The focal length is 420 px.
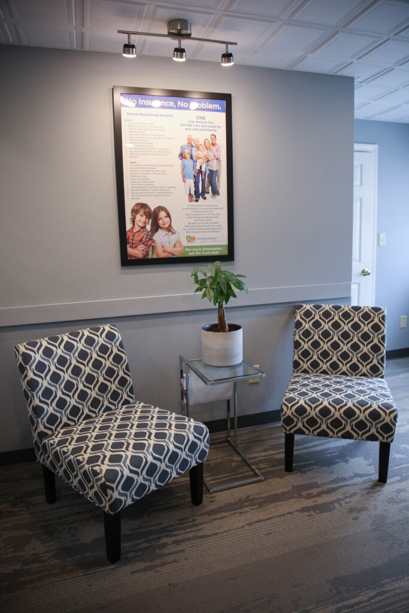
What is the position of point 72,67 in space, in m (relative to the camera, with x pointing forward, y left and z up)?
(2.31, 0.72, 1.32)

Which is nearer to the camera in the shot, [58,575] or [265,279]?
[58,575]

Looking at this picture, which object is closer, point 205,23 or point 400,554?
point 400,554

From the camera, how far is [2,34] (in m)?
2.09

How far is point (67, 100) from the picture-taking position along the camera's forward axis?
2.33 m

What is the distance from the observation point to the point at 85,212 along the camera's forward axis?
243 cm

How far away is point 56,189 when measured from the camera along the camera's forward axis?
93.4 inches

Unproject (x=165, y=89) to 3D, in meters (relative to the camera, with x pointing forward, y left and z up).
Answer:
(2.47, 0.23, 1.27)

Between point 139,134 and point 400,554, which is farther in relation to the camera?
point 139,134

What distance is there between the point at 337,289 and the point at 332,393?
0.96 m

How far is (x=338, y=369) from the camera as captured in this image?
2674 millimetres

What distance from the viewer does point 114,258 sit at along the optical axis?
251 cm

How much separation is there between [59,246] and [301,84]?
187cm

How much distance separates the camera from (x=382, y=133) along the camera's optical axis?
13.3 feet

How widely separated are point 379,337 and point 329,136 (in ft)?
4.59

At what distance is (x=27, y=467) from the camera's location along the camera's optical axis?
97.8 inches

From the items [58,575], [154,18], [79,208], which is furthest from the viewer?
[79,208]

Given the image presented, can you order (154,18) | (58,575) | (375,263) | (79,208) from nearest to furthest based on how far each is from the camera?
(58,575) → (154,18) → (79,208) → (375,263)

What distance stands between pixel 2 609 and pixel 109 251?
1.73 metres

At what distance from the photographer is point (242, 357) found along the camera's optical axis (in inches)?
97.5

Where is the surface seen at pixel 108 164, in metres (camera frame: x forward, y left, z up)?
(2.44, 0.56, 0.83)

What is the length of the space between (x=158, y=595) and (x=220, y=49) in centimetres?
265

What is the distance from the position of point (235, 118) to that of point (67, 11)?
1.11 metres
